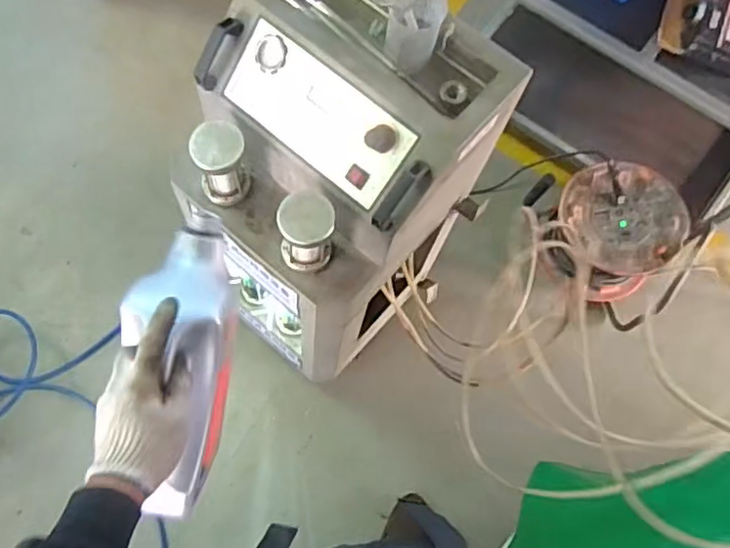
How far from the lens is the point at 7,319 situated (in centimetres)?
155.0

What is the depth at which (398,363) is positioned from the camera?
62.98 inches

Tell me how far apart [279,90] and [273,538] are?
25.39 inches

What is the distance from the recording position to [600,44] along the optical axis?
63.08 inches

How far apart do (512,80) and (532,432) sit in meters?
0.76

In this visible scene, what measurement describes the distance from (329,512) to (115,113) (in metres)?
1.35

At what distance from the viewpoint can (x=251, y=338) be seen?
5.396 ft

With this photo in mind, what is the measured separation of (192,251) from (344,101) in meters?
0.35

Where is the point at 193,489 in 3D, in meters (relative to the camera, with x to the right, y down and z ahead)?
(-0.188, 0.235, 0.642)

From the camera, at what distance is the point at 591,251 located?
1.66 metres

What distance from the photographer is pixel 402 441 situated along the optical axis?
1.58 metres

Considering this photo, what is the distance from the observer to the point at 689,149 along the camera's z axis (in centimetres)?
196.4

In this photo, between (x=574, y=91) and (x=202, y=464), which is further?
(x=574, y=91)

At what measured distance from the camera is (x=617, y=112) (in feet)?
6.58

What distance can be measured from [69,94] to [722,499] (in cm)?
198.8

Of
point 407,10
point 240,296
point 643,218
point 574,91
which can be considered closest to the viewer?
point 407,10

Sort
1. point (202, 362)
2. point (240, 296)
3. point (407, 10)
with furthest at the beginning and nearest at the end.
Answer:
point (240, 296), point (407, 10), point (202, 362)

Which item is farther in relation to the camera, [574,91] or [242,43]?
[574,91]

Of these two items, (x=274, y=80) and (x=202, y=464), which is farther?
(x=274, y=80)

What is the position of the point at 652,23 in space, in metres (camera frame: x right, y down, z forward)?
(0.622, -0.543, 1.568)

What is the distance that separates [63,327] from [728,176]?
5.963 feet

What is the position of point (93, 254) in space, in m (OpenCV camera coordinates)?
(-0.790, -0.051, 1.733)

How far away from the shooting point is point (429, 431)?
157.6cm
